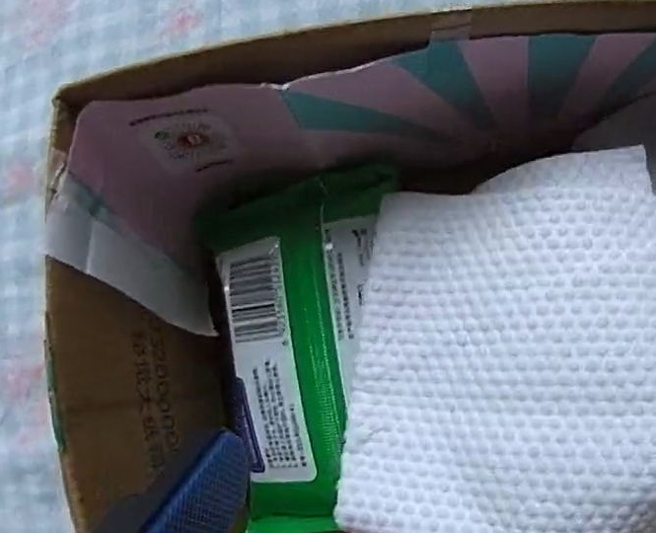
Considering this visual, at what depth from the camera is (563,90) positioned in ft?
0.550

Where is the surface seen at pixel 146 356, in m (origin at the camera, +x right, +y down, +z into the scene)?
(-0.057, 0.027, 0.180)

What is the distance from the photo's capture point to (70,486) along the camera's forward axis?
0.452ft

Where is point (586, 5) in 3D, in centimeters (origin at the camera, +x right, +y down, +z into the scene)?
(6.1, -6.6, 13.2)

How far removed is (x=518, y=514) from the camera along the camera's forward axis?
0.131m

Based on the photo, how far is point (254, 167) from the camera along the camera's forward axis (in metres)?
0.198

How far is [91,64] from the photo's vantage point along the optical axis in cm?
27.7

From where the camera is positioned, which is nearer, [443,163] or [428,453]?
[428,453]

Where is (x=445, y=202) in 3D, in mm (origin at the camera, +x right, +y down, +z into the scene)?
(34, -19, 174)

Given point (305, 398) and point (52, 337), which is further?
point (305, 398)

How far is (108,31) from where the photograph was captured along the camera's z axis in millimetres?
278

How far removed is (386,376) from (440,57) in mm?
86

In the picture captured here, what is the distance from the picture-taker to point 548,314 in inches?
5.64

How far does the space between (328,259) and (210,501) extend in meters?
0.099

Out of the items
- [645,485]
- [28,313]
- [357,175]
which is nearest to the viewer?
[645,485]

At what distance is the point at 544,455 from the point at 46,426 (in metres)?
0.221

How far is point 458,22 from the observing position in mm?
139

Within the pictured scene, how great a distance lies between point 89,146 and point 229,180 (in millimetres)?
57

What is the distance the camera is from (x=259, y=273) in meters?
0.198

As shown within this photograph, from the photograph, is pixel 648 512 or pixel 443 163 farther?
pixel 443 163

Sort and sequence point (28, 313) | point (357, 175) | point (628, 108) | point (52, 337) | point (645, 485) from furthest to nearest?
point (28, 313) > point (357, 175) > point (628, 108) > point (52, 337) > point (645, 485)

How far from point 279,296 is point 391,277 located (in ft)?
0.132
